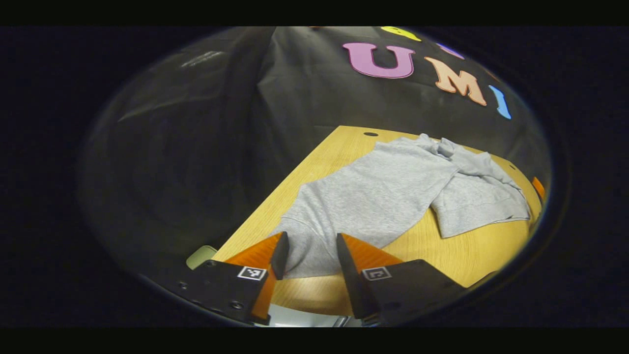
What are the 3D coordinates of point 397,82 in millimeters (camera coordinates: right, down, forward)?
(352, -466, 473)

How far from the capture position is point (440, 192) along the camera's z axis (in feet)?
0.594

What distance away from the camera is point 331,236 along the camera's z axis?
14.6 centimetres

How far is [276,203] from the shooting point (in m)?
0.203

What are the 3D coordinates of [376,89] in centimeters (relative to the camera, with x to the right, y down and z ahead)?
(26.3, -43.4, 52.5)

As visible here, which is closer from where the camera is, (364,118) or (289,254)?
(289,254)

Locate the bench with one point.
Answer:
(471,250)

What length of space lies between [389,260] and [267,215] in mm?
148

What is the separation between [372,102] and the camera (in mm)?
565

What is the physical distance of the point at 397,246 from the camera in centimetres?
13.6

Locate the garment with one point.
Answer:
(388,191)

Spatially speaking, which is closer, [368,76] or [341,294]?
[341,294]

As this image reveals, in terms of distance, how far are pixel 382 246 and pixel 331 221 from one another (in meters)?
0.064

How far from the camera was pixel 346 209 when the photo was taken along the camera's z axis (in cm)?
18.2

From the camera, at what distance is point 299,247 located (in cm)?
13.5

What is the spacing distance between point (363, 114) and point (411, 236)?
626mm

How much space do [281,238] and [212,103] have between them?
53.1cm

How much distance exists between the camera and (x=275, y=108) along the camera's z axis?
2.174 feet

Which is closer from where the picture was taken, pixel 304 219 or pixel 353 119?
pixel 304 219
